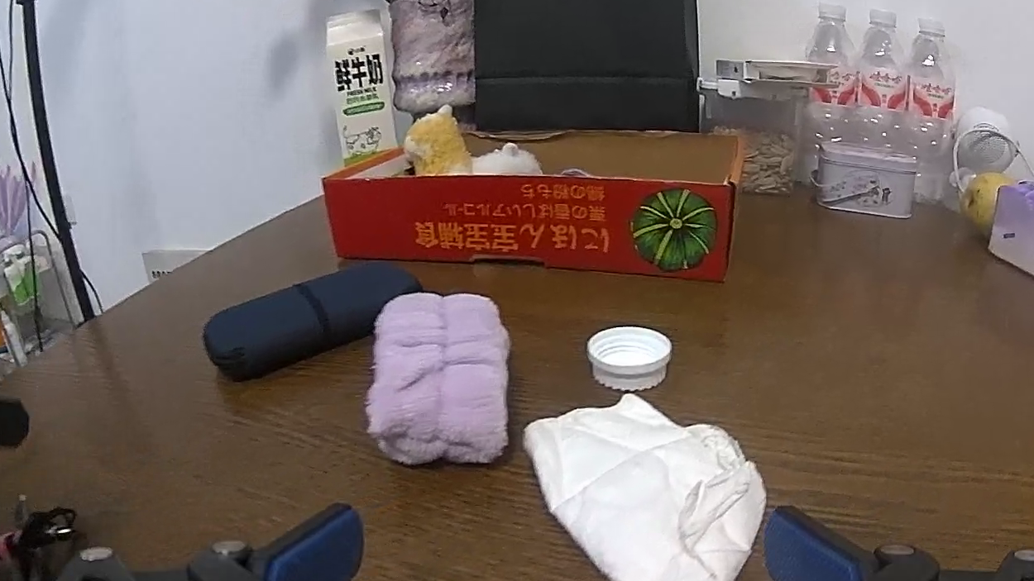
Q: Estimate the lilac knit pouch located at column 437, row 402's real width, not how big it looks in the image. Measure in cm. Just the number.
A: 5.4
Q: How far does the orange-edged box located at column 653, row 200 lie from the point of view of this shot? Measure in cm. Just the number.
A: 39.6
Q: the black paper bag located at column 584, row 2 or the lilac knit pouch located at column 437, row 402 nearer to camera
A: lilac knit pouch
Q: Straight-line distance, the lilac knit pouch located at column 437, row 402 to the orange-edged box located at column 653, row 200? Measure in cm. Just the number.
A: 22.8
